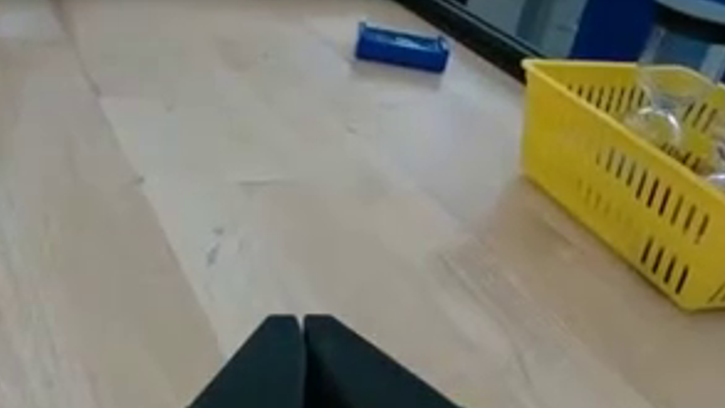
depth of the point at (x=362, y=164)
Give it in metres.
0.417 m
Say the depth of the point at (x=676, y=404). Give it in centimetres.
30.8 cm
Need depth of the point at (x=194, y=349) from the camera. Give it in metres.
0.268 m
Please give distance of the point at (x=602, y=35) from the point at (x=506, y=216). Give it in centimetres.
274.9 cm
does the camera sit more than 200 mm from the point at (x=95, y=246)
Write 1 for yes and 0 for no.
1
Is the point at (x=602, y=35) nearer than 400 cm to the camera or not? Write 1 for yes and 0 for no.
1
